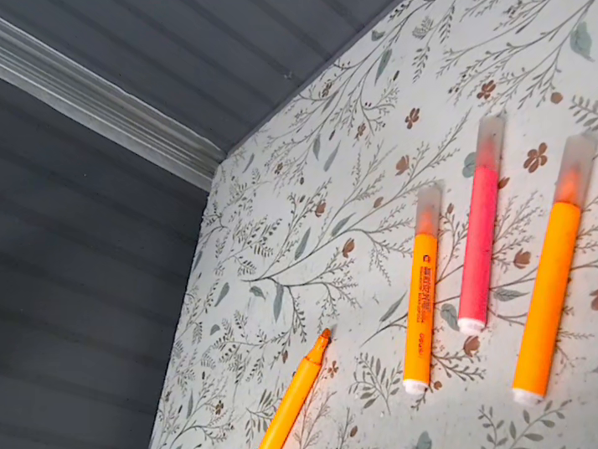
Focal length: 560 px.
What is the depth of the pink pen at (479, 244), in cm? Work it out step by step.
Actual size ≈ 13.5 cm
Edge pixels: (470, 334), (492, 117)
Size in the image = √((492 - 470)² + (334 - 117)²) = 218 px
Depth = focal length · actual size / size in the image = 560 · 13.5 / 218 = 34.7 cm
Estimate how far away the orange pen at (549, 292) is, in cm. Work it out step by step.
Actual size ≈ 13.6 cm
Edge pixels: (527, 404), (580, 136)
Size in the image = √((580 - 527)² + (404 - 136)²) = 273 px
Depth = focal length · actual size / size in the image = 560 · 13.6 / 273 = 27.9 cm
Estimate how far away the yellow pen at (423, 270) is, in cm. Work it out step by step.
Actual size ≈ 13.7 cm
Edge pixels: (415, 395), (429, 184)
Size in the image = √((429 - 415)² + (395 - 184)²) = 211 px
Depth = focal length · actual size / size in the image = 560 · 13.7 / 211 = 36.4 cm
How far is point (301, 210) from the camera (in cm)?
54.5
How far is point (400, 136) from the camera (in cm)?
45.1
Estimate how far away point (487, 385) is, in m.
0.305
